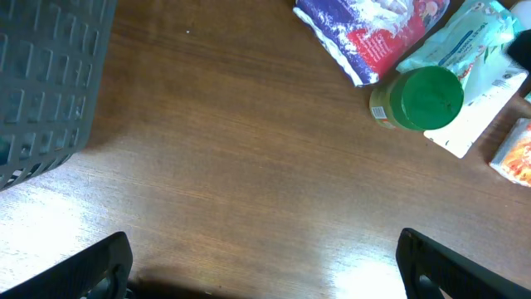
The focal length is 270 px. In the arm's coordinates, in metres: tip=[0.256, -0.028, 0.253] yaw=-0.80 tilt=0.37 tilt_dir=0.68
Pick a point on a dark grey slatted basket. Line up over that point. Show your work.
Dark grey slatted basket: at (54, 30)
Going straight down, the gripper lands at: (258, 158)
Gap right in the picture ~ -0.177 m
Gap up in the picture ~ 0.123 m
Picture right, in the arm's axes = (cos(yaw), sin(yaw)) = (cos(-0.80), sin(-0.80)) = (0.697, -0.717)
Picture up, in the arm's axes = (-sin(yaw), cos(yaw)) = (0.717, 0.697)
Move = gap right * picture right + gap up * picture up = -0.177 * (0.697, -0.717) + 0.123 * (0.717, 0.697) = (-0.035, 0.213) m
Target = tip + move = (0.256, -0.028) + (-0.035, 0.213) = (0.221, 0.185) m
Length of the move = sqrt((-0.035)**2 + 0.213**2) = 0.216 m
Lined up to begin with (within 0.02 m)? 0.216 >= 0.02, so no
